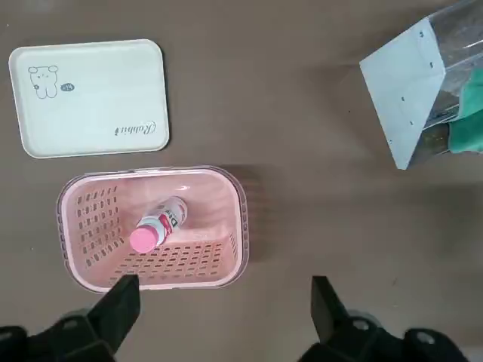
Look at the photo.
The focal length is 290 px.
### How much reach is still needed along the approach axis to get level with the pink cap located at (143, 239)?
About 268mm

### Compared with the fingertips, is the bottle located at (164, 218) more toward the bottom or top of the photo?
Top

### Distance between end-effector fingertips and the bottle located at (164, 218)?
About 350mm

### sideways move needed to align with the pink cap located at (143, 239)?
Left: 143mm

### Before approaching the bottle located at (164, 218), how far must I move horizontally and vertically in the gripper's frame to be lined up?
Left: 126mm and down: 46mm

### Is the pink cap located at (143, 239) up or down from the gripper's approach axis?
Down

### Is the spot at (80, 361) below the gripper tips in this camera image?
Yes

